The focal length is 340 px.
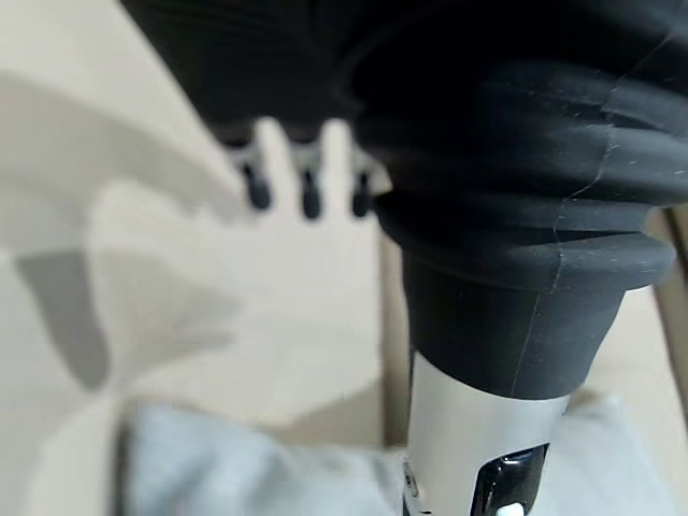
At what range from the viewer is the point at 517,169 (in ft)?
0.20

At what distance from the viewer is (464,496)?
98 millimetres

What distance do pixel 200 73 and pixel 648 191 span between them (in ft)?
0.34

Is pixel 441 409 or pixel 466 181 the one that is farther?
pixel 441 409

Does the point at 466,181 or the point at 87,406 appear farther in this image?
the point at 87,406

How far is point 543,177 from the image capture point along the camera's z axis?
6.1cm

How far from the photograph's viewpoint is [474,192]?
68 millimetres

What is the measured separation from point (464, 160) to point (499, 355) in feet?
0.15

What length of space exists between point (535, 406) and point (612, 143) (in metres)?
0.06

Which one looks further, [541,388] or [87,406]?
[87,406]

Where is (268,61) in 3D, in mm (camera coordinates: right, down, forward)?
(-19, -49, 76)

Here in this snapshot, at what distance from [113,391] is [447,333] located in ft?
0.71

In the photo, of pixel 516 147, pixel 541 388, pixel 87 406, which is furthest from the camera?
pixel 87 406

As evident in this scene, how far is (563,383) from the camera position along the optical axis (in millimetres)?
83

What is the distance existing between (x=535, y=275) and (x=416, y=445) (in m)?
0.07

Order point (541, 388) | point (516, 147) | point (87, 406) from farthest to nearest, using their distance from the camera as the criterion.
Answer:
point (87, 406) → point (541, 388) → point (516, 147)

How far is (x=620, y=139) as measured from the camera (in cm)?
6.0

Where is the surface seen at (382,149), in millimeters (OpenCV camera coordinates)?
(7, -29, 76)

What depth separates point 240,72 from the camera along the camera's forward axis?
82mm

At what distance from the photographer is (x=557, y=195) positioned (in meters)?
0.06

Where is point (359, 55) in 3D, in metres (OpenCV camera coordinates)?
(0.002, -0.043, 0.066)

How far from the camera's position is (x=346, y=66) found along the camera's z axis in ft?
0.23
